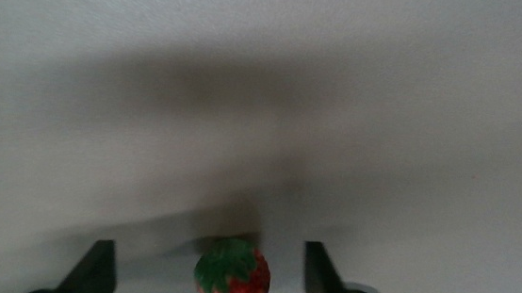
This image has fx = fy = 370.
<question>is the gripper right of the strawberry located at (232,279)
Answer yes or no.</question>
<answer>no</answer>
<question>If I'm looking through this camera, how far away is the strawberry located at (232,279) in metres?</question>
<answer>Roughly 0.138 meters from the viewpoint.</answer>
